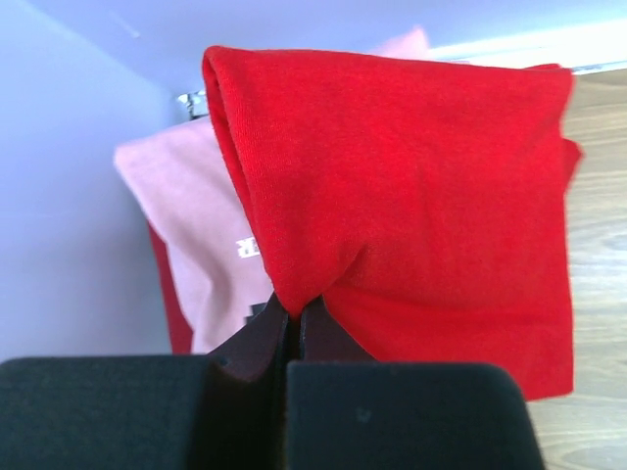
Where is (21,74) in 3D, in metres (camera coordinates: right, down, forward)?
(-0.203, -0.113, 0.261)

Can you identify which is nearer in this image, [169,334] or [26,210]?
[26,210]

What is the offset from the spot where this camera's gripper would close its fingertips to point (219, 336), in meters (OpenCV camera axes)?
(-0.061, 0.049, 0.118)

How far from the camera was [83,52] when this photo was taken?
31.1 centimetres

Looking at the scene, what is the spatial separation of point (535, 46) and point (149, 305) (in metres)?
0.416

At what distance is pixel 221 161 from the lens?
262mm

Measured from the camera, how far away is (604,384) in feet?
0.976

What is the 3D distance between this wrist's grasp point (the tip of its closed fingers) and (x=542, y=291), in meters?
0.142

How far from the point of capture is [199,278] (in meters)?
0.271

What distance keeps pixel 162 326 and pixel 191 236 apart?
165 mm

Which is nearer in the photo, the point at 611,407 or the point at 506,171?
the point at 506,171

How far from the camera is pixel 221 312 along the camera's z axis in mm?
268

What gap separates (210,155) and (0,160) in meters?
0.133

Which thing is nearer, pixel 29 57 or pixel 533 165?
pixel 533 165

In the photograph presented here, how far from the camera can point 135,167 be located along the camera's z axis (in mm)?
258

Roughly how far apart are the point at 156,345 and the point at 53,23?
0.284 meters

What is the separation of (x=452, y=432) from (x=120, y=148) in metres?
0.279

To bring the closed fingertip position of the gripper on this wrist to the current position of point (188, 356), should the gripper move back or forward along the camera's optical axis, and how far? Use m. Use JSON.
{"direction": "back", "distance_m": 0.115}

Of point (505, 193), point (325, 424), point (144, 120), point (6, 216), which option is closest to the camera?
point (325, 424)

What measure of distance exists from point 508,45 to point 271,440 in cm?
36.8

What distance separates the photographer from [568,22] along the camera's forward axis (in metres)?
0.297

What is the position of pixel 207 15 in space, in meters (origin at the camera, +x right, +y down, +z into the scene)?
(-0.082, -0.168, 0.284)

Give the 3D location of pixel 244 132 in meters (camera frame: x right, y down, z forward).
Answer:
(-0.025, -0.037, 0.132)

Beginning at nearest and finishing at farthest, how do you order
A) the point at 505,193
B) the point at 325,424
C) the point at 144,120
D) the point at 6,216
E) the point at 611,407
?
the point at 325,424
the point at 505,193
the point at 6,216
the point at 611,407
the point at 144,120

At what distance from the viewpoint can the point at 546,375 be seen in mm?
208

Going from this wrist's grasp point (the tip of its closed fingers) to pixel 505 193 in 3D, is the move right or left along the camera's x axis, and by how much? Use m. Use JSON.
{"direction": "right", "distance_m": 0.104}

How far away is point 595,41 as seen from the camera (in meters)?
0.306
